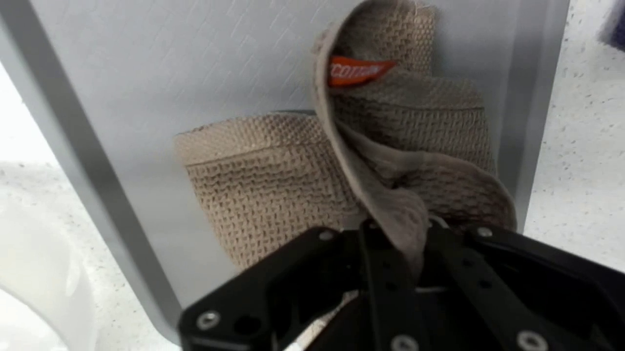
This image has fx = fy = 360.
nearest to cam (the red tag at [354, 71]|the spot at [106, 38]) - The red tag at [354, 71]
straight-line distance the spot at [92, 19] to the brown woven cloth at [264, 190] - 5 inches
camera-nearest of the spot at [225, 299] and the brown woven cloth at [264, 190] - The spot at [225, 299]
